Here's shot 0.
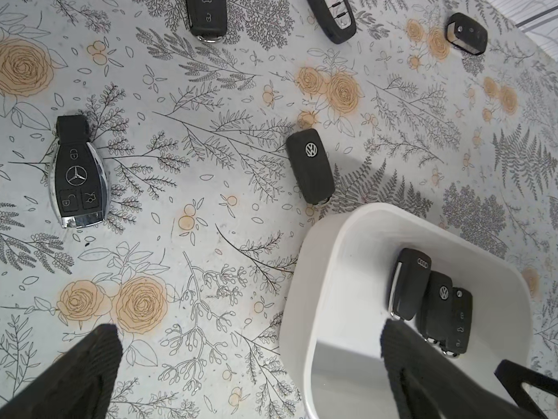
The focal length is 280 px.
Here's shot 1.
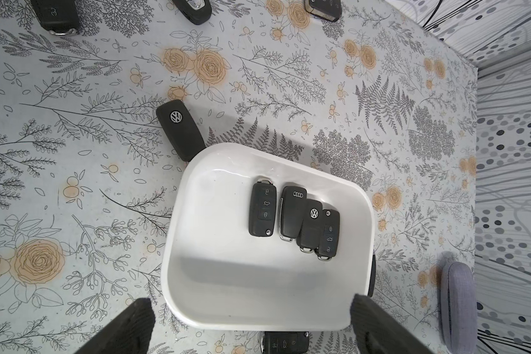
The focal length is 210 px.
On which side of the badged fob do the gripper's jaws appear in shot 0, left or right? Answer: left
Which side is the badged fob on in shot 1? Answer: left
